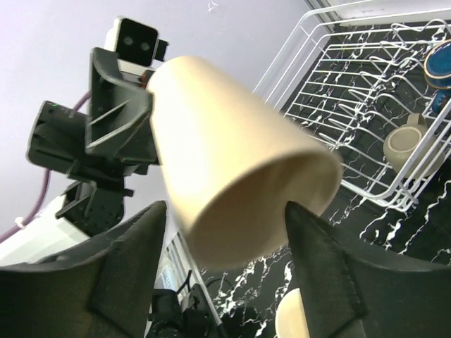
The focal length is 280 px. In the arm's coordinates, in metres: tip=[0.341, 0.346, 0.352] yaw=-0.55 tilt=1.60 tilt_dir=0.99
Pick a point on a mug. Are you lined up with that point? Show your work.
Mug: pixel (403, 140)
Where the gripper would land if lowered straight down: (259, 227)
Gap right in the picture ≈ 0.079 m
Gap up in the picture ≈ 0.188 m
Picture right, in the arm's axes = (cos(yaw), sin(yaw)) = (cos(-0.55), sin(-0.55)) = (0.853, -0.523)
Picture up, in the arm's axes = (-sin(yaw), cos(yaw)) = (0.523, 0.853)
Move = gap right · picture right + gap up · picture up = 0.079 · (0.853, -0.523) + 0.188 · (0.523, 0.853) = (0.166, 0.119) m
Target = tip + move = (0.341, 0.346) + (0.166, 0.119) = (0.507, 0.465) m
Length of the move = √(0.166² + 0.119²) = 0.204 m
Lined up (within 0.02 m)? 0.204 ≥ 0.02, so no
